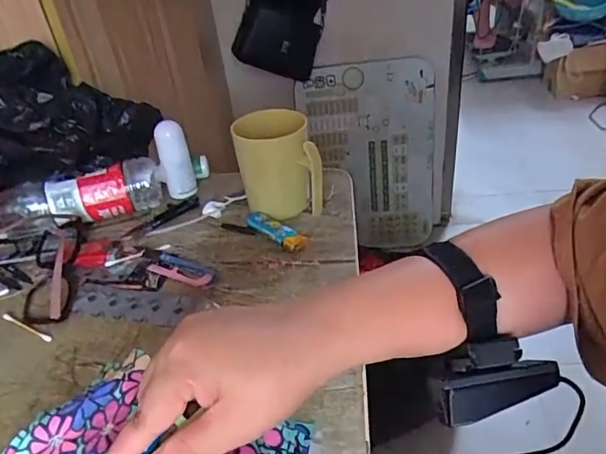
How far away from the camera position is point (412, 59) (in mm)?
1380

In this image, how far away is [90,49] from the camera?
0.64m

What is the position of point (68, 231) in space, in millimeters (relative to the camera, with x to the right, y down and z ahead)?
(-264, 5, 553)

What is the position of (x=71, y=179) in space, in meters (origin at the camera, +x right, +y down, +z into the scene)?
(-0.267, -0.055, 0.567)

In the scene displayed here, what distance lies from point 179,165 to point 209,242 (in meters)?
0.12

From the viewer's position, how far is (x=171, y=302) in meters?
0.47

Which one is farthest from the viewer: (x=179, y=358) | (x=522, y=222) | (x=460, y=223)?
(x=460, y=223)

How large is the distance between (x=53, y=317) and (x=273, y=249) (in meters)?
0.22

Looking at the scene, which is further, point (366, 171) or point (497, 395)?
point (366, 171)

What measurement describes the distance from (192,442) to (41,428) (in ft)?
0.37

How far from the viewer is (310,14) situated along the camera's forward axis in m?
1.28

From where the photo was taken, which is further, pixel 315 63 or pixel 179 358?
pixel 315 63

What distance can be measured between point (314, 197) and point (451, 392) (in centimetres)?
30.7

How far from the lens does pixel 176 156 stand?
604mm

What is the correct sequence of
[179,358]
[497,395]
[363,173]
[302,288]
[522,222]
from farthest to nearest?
[363,173] > [302,288] > [522,222] > [497,395] > [179,358]

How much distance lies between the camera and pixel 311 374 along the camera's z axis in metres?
0.25

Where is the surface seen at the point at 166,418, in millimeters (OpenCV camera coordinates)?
(-67, 94, 241)

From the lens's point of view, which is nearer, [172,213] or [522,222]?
[522,222]

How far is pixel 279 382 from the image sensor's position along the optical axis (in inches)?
9.59

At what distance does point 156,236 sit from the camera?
1.859 ft

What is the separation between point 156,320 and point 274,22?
1.03 meters

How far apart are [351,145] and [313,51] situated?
29.7 centimetres

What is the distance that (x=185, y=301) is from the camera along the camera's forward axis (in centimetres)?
47.3
